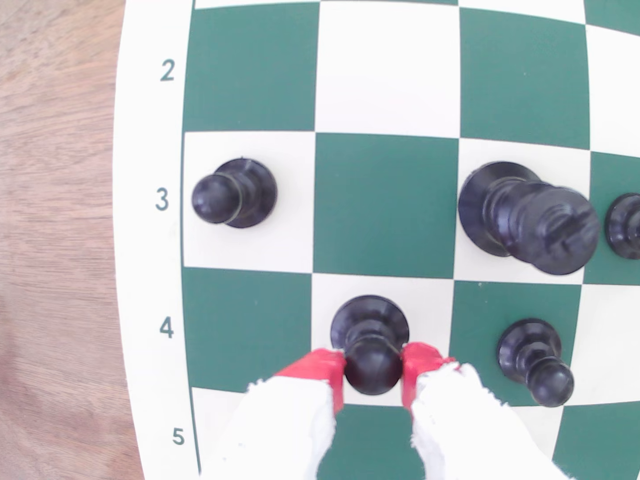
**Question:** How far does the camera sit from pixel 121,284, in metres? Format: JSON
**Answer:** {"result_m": 0.157}

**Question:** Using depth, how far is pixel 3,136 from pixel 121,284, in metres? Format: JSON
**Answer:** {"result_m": 0.073}

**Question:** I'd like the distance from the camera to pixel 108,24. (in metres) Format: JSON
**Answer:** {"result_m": 0.148}

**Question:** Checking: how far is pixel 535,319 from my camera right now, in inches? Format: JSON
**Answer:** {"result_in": 5.6}

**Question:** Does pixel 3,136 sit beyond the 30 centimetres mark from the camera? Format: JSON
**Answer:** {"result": false}

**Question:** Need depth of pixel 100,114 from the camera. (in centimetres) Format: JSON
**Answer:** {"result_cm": 15.2}

